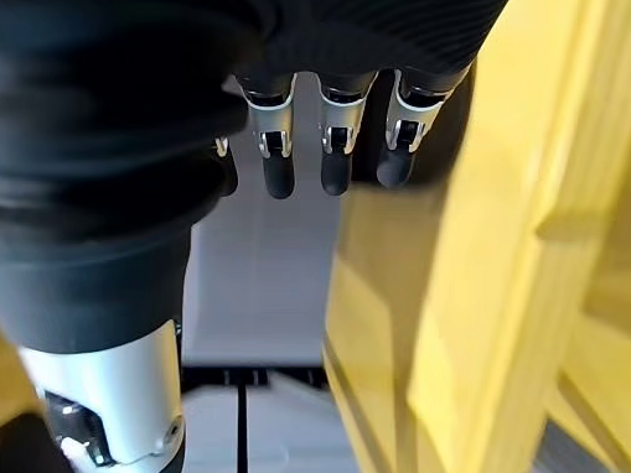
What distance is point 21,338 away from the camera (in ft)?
0.22

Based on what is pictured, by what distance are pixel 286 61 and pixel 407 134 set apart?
0.08 m

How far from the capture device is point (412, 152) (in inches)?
6.37

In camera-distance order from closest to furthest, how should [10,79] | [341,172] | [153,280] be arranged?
[10,79], [153,280], [341,172]

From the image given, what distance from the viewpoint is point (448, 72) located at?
0.09 meters

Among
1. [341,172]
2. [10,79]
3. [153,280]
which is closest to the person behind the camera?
[10,79]

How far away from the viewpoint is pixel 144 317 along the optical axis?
6.8 cm

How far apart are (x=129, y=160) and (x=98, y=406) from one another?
0.05 metres

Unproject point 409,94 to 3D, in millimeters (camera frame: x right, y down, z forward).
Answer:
(30, -46, 129)

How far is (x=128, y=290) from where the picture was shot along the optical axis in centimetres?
6.3

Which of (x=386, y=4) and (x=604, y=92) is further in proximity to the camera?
(x=604, y=92)

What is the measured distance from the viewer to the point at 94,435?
74 mm

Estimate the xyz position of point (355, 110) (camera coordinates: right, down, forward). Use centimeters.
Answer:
(1.5, -4.8, 15.4)

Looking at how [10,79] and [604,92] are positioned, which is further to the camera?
[604,92]

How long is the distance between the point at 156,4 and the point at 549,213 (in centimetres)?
21.8

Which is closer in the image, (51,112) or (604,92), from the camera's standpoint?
(51,112)

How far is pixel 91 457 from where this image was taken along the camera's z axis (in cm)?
7.6

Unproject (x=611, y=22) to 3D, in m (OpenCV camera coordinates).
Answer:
(0.142, -0.102, 0.191)

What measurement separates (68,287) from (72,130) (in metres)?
0.03

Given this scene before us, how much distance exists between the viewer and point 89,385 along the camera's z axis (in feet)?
0.23

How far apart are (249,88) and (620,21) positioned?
7.32 inches

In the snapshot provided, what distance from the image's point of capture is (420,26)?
0.07 meters

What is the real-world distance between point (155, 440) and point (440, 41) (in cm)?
9.9
